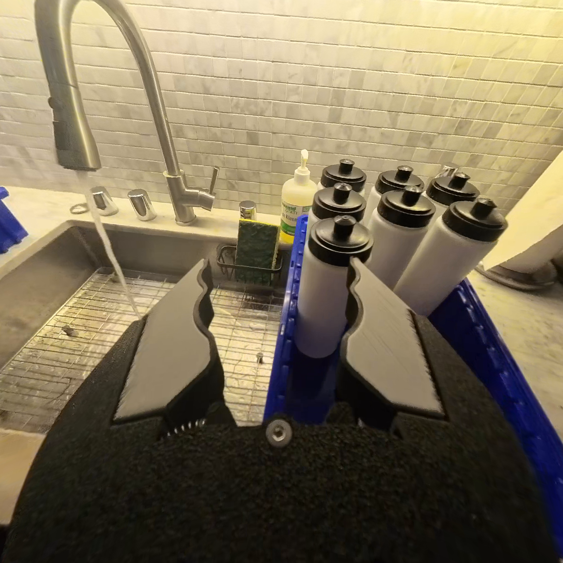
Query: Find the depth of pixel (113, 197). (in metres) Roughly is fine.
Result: 0.66 metres.
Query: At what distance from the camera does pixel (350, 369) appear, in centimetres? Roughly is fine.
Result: 7 centimetres.
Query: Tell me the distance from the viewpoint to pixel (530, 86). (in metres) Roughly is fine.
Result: 0.41 metres.
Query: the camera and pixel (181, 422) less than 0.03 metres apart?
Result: Nope.
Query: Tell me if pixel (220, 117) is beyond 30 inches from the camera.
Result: Nope.
